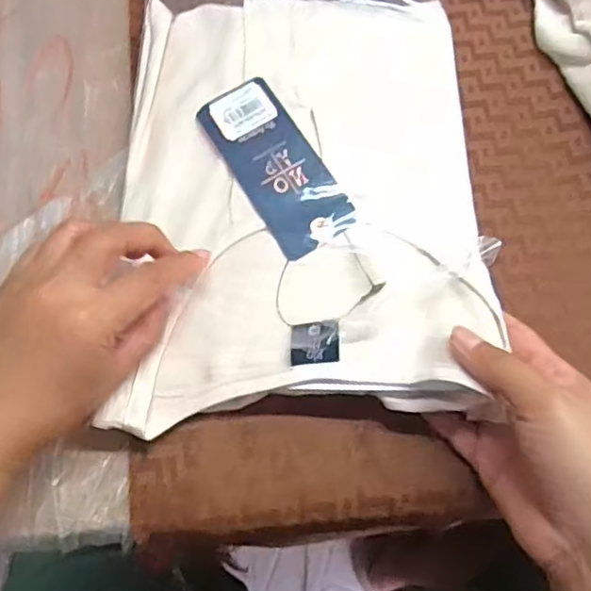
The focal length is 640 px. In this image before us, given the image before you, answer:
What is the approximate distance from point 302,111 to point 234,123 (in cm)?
4.2

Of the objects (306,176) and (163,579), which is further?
(163,579)

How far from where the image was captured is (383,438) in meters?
0.350

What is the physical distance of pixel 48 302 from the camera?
0.289 meters

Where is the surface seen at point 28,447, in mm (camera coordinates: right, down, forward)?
(-123, 70, 295)

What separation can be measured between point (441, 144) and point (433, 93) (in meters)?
0.039

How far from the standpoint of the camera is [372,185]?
0.368 metres

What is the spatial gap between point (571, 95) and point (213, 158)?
10.02 inches

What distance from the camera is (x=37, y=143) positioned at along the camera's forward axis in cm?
43.4

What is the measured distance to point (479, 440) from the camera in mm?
333

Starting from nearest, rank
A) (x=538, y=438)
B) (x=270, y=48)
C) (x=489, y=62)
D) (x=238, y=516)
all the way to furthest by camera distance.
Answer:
(x=538, y=438)
(x=238, y=516)
(x=270, y=48)
(x=489, y=62)

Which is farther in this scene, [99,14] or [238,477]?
[99,14]

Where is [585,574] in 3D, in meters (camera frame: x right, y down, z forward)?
(0.116, 0.112, 0.264)

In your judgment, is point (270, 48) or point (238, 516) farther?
point (270, 48)

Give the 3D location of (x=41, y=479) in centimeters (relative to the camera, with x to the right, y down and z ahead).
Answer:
(-13.4, 9.7, 33.8)

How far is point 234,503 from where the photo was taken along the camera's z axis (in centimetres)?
33.6

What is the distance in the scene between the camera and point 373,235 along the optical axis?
0.352 meters

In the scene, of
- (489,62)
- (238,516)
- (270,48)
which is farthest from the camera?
(489,62)

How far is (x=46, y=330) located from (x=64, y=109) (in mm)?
219

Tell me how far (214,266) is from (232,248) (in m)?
0.014

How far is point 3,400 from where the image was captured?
28.6cm

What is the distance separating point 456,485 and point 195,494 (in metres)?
0.136

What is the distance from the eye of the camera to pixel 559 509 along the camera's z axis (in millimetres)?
268
